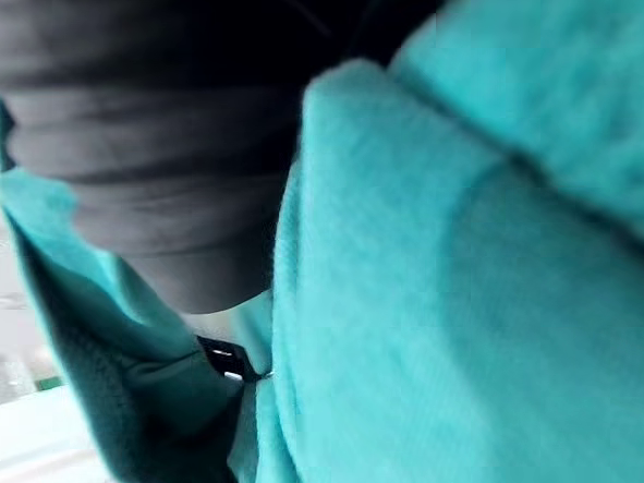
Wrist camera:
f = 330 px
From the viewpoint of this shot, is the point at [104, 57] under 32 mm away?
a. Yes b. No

b. No

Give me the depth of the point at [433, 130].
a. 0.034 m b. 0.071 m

a. 0.034 m

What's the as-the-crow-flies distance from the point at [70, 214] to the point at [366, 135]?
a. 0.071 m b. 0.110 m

a. 0.071 m

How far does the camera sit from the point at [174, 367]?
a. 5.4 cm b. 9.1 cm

b. 9.1 cm

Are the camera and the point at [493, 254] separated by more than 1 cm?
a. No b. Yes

b. Yes

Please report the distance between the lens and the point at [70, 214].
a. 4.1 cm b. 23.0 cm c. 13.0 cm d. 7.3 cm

d. 7.3 cm

